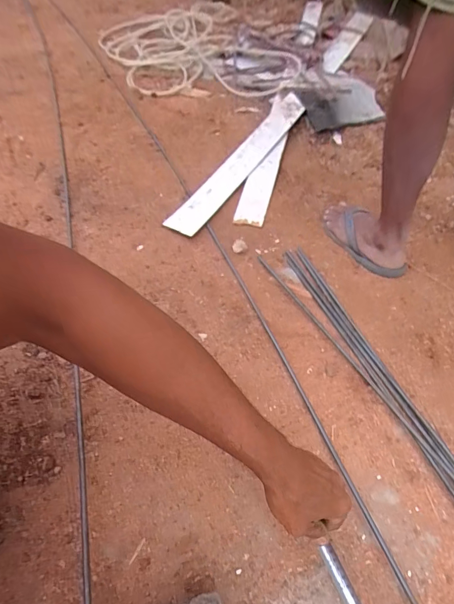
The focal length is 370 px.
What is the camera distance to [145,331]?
0.288 meters

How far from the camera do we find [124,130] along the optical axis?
1272mm

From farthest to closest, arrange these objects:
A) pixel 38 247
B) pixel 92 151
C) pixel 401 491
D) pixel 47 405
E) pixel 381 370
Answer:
pixel 92 151, pixel 381 370, pixel 47 405, pixel 401 491, pixel 38 247

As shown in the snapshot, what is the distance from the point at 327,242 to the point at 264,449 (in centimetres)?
68.6

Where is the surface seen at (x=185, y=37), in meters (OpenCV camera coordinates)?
(-0.150, -0.982, 1.834)

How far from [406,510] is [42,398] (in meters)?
0.596

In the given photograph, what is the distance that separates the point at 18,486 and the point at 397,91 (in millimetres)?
846

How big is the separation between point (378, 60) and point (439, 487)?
5.154 ft

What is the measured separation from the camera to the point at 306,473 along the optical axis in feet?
1.130

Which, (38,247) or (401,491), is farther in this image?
(401,491)

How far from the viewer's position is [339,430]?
0.559 metres

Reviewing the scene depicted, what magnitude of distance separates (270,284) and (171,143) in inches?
23.31

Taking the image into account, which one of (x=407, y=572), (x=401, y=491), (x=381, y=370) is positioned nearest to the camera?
(x=407, y=572)

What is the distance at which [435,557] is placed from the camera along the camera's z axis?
0.421 m

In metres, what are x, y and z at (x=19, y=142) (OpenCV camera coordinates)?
(-0.546, -0.381, 1.181)

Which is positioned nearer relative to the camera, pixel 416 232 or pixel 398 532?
pixel 398 532

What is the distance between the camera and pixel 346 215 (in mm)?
937

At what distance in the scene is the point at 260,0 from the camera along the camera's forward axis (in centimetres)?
210.6

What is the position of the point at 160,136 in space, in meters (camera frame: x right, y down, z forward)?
(-0.187, -0.443, 1.285)

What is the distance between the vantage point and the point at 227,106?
140.1cm

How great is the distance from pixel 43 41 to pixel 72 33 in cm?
19.7

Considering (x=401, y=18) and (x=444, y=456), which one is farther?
(x=401, y=18)

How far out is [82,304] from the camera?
0.275 m
